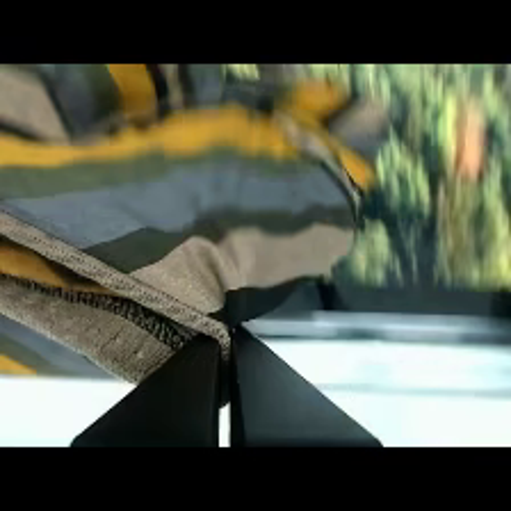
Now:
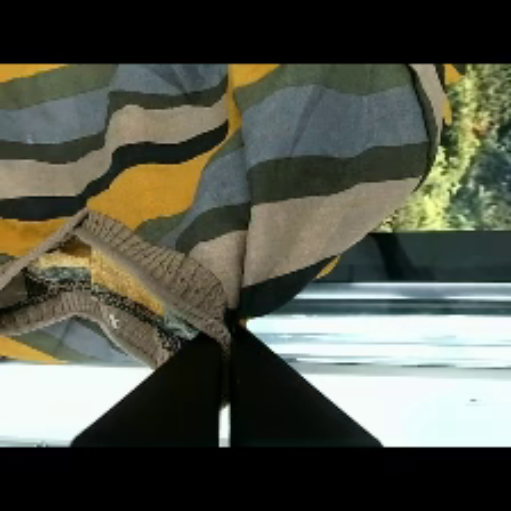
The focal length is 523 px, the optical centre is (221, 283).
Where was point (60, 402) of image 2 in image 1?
[37, 416]
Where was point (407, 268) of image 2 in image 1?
[334, 307]
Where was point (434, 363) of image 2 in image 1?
[355, 386]
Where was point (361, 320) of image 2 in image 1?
[299, 348]
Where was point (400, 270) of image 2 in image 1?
[329, 309]
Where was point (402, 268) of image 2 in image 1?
[331, 307]
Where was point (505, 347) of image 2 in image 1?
[408, 373]
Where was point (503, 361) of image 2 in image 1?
[406, 385]
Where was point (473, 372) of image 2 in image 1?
[384, 394]
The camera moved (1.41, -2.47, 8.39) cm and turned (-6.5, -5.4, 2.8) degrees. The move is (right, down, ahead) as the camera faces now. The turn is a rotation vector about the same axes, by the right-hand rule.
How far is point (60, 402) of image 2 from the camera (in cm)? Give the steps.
Same point in image 1: (37, 416)
Lens distortion: small
Without the rotation = (37, 416) rotated by (6.5, 5.4, -2.8) degrees = (99, 359)
Disparity in y = 359 − 402 = -43 px
Pixels from centre = 359 − 283 = 76 px
Depth = (focal length × move down − pixels from centre × move ahead) / disparity = (523 × (-2.47) − 76 × 8.39) / (-43) = (-1291.81 − 637.64) / (-43) = -1929.45 / (-43) = 44.9 cm
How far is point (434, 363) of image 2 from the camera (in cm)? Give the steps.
Same point in image 1: (355, 386)
Lens distortion: small
Without the rotation = (355, 386) rotated by (6.5, 5.4, -2.8) degrees = (410, 320)
Disparity in y = 320 − 363 = -43 px
Pixels from centre = 320 − 283 = 37 px
Depth = (focal length × move down − pixels from centre × move ahead) / disparity = (523 × (-2.47) − 37 × 8.39) / (-43) = (-1291.81 − 310.43) / (-43) = -1602.24 / (-43) = 37.3 cm
